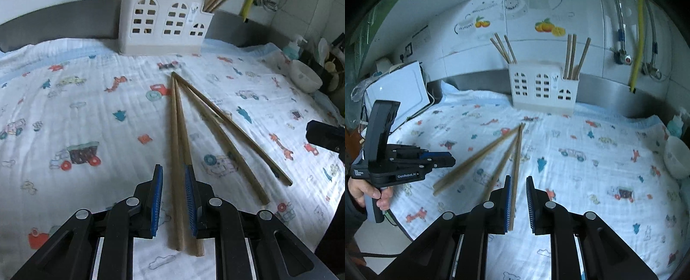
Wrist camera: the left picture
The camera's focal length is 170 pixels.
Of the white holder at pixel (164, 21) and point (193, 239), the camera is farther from the white holder at pixel (164, 21).
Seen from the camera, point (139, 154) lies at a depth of 6 inches.
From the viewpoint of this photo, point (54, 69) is 9 inches away.
